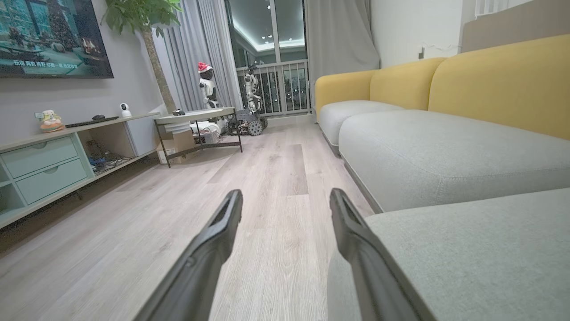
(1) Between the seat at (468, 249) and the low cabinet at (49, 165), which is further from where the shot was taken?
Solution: the low cabinet
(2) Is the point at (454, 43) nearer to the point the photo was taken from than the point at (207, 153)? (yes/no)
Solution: yes
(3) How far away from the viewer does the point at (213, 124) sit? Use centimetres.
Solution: 317 cm
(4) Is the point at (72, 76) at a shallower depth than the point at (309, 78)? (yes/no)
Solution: yes
